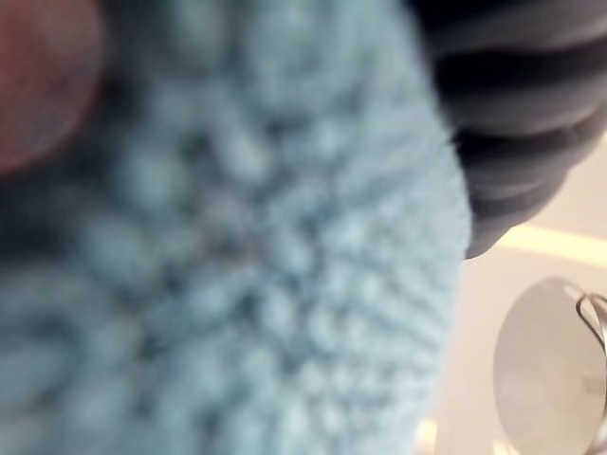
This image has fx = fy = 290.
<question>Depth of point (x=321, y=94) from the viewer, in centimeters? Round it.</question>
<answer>Maybe 4 cm.</answer>
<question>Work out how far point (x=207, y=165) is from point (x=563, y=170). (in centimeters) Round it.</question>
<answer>Just about 9 cm.</answer>
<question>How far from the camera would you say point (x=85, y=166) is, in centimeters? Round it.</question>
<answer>I'd estimate 3 cm.</answer>
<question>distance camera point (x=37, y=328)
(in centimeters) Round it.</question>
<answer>3 cm.</answer>
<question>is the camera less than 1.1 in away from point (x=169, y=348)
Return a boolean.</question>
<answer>False</answer>
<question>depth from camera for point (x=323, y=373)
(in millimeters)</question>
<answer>The depth is 102 mm.</answer>
